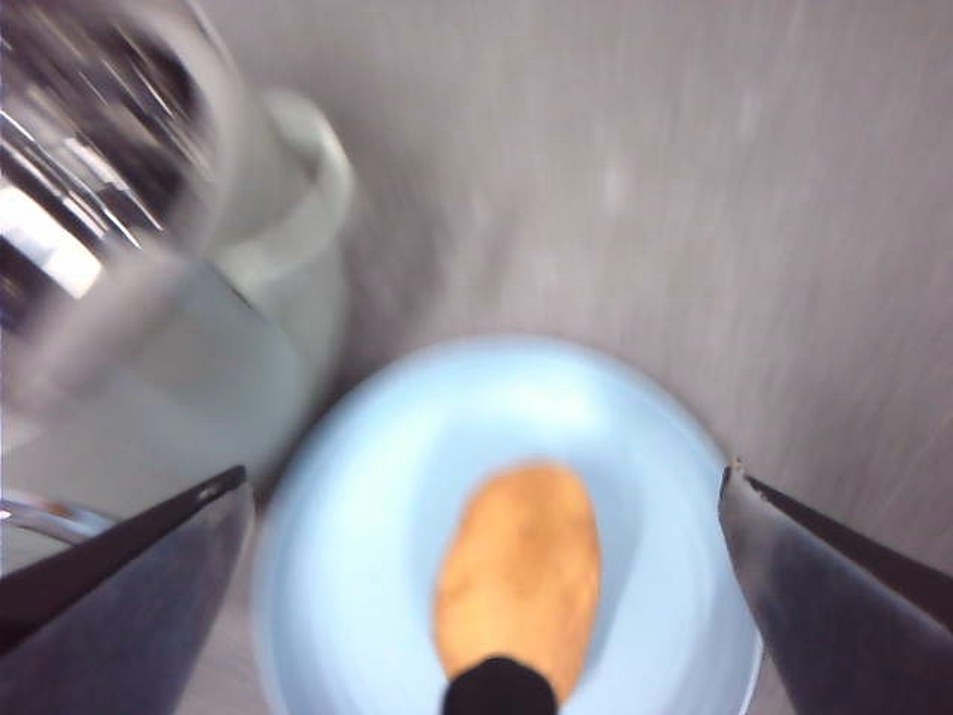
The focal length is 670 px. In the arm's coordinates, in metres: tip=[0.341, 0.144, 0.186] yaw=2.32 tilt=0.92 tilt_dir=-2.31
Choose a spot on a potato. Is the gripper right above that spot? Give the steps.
Potato: at (517, 580)
Going straight down, the gripper lands at: (517, 602)
Offset right in the picture ≈ 0.000 m
Offset up in the picture ≈ 0.007 m
Picture right, in the arm's axes = (cos(yaw), sin(yaw)) = (cos(2.32), sin(2.32)) = (-0.681, 0.732)
Picture up, in the arm's axes = (-sin(yaw), cos(yaw)) = (-0.732, -0.681)
Move = offset right × picture right + offset up × picture up = 0.000 × (-0.681, 0.732) + 0.007 × (-0.732, -0.681) = (-0.005, -0.005) m
New position = tip + move = (0.341, 0.144) + (-0.005, -0.005) = (0.336, 0.139) m
Distance to move = √((-0.005)² + (-0.005)²) = 0.007 m
Lined up (within 0.02 m)? 0.007 < 0.02, so yes
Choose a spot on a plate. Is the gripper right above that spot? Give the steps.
Plate: at (373, 492)
Going straight down, the gripper lands at: (517, 602)
Offset right in the picture ≈ -0.069 m
Offset up in the picture ≈ 0.058 m
Picture right, in the arm's axes = (cos(yaw), sin(yaw)) = (cos(2.32), sin(2.32)) = (-0.681, 0.732)
Picture up, in the arm's axes = (-sin(yaw), cos(yaw)) = (-0.732, -0.681)
Move = offset right × picture right + offset up × picture up = -0.069 × (-0.681, 0.732) + 0.058 × (-0.732, -0.681) = (0.005, -0.090) m
New position = tip + move = (0.341, 0.144) + (0.005, -0.090) = (0.346, 0.054) m
Distance to move = √(0.005² + (-0.090)²) = 0.090 m
Lined up (within 0.02 m)? 0.090 ≥ 0.02, so no
